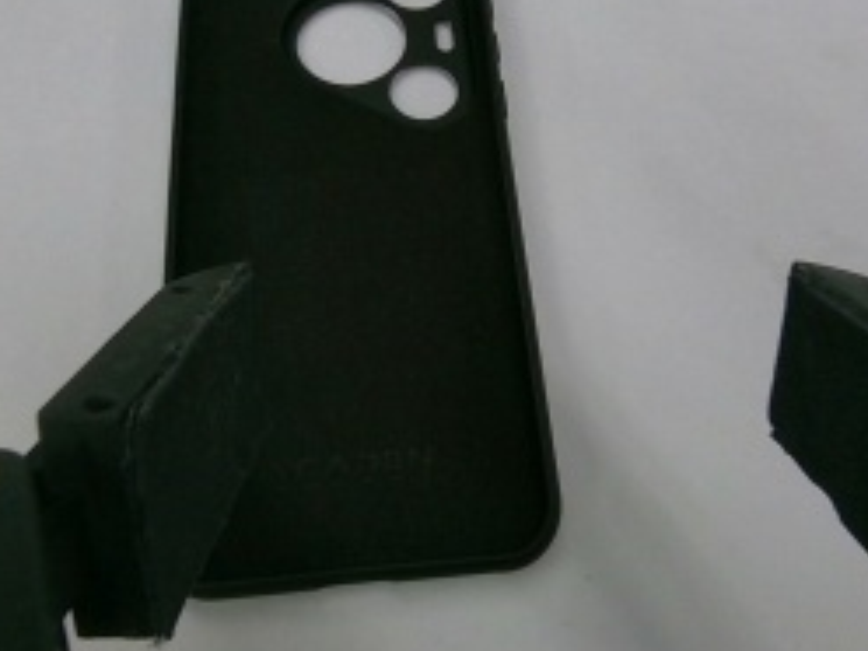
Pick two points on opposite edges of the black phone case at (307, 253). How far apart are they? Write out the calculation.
Real size ≈ 8.1 cm
Endpoints: (169, 266), (521, 235)
Apparent size = √((521 - 169)² + (266 - 235)²) = 353 px
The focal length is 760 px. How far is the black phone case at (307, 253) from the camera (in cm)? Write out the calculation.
Distance = focal length × real size / apparent size = 760 × 8.1 / 353 = 17.4 cm
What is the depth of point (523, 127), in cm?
19.3
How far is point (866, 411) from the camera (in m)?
0.082
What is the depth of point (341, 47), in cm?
20.2
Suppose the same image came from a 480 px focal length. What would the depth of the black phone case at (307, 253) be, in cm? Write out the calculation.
Distance = focal length × real size / apparent size = 480 × 8.1 / 353 = 11.0 cm
